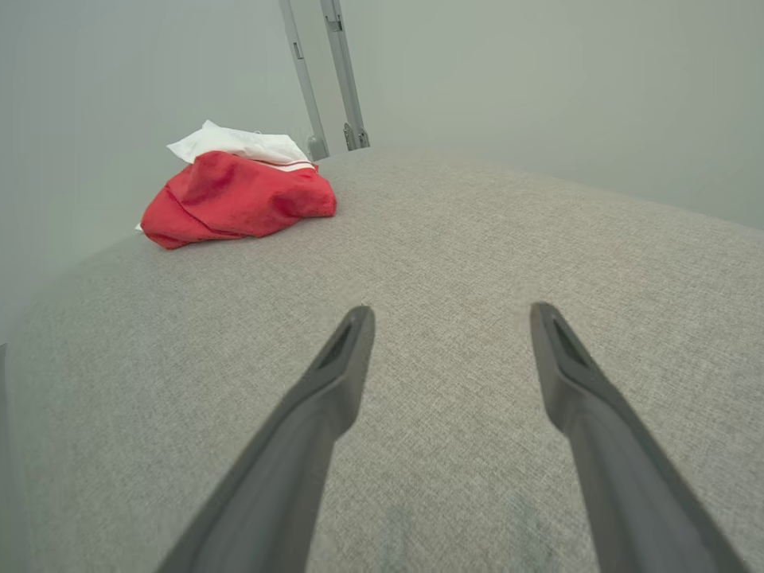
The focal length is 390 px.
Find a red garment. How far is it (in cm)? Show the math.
Location: (231, 197)
Opposite edges: (148, 206), (327, 181)
Apparent span = √((327 - 148)² + (206 - 181)²) = 181 px
True span ≈ 17.0 cm
Distance from the camera = focal length × true span / apparent span = 390 × 17.0 / 181 = 36.6 cm
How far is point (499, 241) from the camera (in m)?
0.30
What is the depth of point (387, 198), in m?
0.39
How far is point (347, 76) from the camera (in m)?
1.01
